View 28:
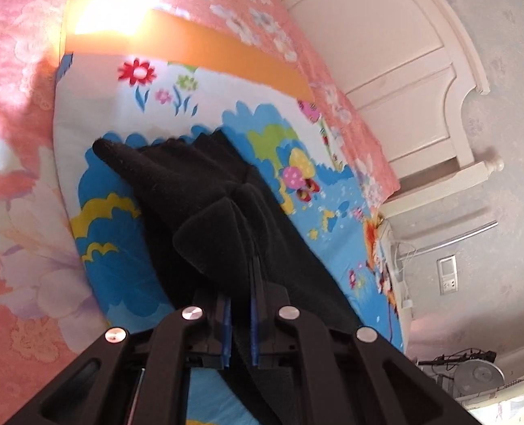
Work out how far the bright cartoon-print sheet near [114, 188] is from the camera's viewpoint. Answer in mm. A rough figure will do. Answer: 156
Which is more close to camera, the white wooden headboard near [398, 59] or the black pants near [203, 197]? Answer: black pants
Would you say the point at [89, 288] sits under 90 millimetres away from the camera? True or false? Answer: False.
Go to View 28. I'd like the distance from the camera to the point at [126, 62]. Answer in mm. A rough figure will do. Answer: 182
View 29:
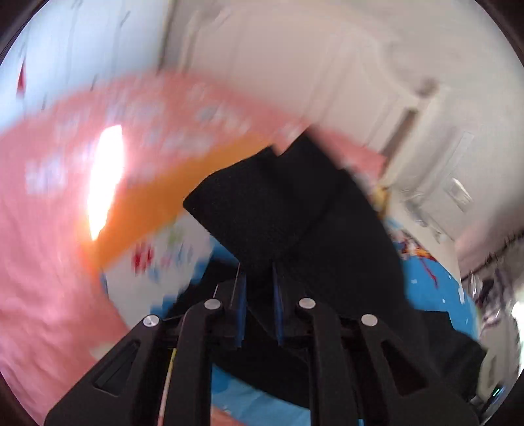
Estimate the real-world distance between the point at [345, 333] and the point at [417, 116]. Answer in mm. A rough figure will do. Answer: 857
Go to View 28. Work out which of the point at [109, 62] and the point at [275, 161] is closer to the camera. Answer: point at [109, 62]
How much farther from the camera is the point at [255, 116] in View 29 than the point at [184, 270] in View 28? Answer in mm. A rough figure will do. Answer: 553
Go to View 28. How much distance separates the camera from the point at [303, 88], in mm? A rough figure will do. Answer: 533
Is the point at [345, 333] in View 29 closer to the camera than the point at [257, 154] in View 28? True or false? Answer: True.
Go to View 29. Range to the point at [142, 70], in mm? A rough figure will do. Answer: 1116
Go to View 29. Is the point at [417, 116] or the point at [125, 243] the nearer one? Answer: point at [125, 243]
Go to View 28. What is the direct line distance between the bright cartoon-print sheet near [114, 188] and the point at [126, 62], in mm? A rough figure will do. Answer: 132
